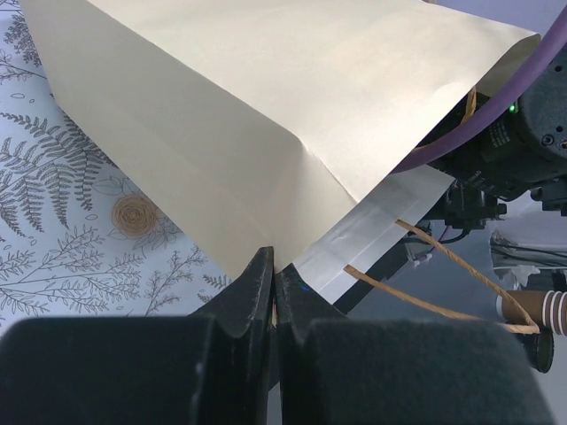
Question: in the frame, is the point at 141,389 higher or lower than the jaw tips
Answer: In the frame, the point at 141,389 appears lower than the jaw tips.

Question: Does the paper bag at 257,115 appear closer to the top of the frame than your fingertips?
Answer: Yes.

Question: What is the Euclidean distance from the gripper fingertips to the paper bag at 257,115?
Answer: Right now, the paper bag at 257,115 is 60 millimeters from the gripper tips.

